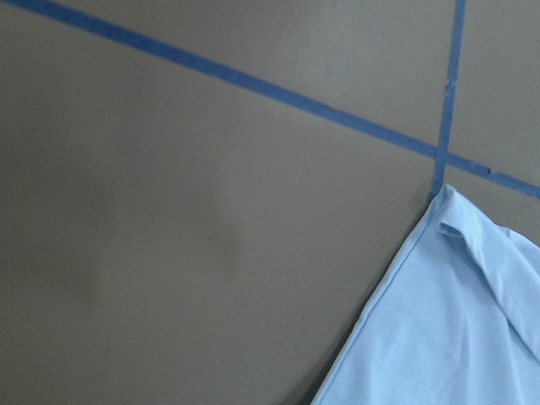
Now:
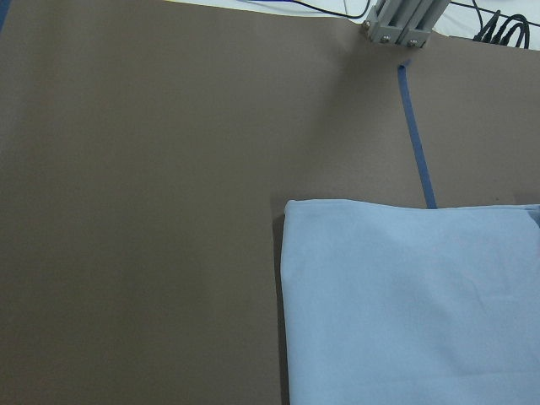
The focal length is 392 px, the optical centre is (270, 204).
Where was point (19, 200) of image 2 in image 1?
out of view
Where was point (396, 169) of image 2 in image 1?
out of view
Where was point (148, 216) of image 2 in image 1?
out of view
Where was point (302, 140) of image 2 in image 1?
out of view
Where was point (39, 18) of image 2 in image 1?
out of view
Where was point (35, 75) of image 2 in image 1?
out of view
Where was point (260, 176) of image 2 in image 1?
out of view
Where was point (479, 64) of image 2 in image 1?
out of view
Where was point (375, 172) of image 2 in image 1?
out of view
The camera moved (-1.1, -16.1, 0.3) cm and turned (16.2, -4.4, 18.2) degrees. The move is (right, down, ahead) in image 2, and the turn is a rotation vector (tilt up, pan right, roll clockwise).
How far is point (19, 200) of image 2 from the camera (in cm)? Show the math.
Match in image 1: out of view, so can't triangulate
Depth by eye ≈ 29.4 cm
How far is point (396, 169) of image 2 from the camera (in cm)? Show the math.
Match in image 1: out of view, so can't triangulate
Depth by eye ≈ 37.3 cm
